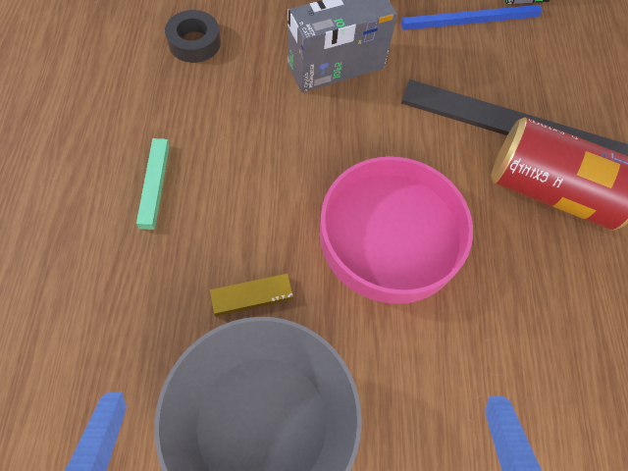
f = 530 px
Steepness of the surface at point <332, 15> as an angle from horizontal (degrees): 0
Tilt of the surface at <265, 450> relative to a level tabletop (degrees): 0
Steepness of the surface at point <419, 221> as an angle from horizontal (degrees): 0
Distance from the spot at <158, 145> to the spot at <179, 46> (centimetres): 12
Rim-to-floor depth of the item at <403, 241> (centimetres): 3
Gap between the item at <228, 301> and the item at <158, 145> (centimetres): 8
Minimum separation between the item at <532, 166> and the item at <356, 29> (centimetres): 15
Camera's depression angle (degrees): 65
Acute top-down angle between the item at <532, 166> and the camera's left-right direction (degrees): 24
